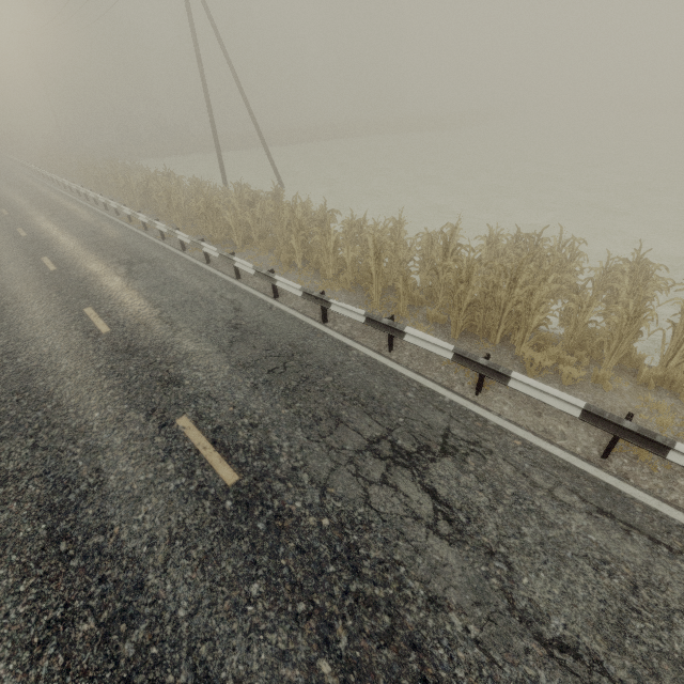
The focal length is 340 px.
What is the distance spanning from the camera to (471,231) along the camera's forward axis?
1533 centimetres

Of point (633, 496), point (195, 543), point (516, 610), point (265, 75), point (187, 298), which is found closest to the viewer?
point (516, 610)

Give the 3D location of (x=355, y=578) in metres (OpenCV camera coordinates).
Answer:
(0.15, 2.64, 3.81)

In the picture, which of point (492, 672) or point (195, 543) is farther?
point (195, 543)

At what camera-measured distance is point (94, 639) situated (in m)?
3.53

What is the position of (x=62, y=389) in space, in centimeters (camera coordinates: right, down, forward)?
(-546, 93, 668)

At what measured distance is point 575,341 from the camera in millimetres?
7086

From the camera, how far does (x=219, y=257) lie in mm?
10586

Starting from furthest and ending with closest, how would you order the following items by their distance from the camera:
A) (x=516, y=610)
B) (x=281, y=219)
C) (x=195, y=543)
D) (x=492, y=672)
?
1. (x=281, y=219)
2. (x=195, y=543)
3. (x=516, y=610)
4. (x=492, y=672)

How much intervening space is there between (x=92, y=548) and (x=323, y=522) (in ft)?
9.44

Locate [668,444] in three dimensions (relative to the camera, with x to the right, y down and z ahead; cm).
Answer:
(403, 126, 422)

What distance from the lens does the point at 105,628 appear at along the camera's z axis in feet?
11.8

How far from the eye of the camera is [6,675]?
11.0 feet

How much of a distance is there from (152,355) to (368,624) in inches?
253

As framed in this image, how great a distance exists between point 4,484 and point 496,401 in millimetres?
7946

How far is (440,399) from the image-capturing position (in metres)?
6.09

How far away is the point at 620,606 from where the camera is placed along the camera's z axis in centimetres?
352

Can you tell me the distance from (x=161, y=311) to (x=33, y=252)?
8.79 metres

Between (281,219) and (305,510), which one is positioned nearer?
(305,510)

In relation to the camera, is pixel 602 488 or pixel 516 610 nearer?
pixel 516 610
